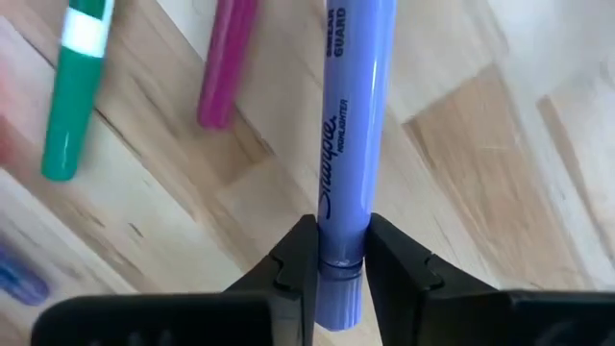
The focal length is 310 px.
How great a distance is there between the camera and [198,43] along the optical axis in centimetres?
10.5

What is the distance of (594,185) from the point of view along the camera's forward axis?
0.414 ft

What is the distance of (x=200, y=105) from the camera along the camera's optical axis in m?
0.10

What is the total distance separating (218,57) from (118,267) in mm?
100

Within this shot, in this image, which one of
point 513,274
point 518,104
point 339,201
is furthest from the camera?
point 513,274

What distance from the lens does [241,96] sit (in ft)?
0.36

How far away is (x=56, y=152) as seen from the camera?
10.6 cm

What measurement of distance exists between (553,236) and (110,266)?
7.53 inches

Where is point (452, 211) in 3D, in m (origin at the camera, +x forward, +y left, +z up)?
(0.128, -0.057, -0.016)

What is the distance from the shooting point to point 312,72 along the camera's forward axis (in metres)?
0.11

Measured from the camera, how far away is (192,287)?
0.14 m

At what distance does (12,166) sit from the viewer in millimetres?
117

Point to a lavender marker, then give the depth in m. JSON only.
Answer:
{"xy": [351, 115], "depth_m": 0.084}

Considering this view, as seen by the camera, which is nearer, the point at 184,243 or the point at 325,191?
the point at 325,191

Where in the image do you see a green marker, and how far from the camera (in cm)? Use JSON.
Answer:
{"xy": [78, 87], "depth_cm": 10.0}

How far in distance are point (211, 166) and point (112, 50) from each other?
0.05 metres

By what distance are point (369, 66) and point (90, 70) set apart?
0.291 feet

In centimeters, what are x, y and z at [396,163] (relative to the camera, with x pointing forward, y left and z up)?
(12.1, -3.2, 0.4)

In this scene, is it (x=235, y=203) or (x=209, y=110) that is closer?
(x=209, y=110)
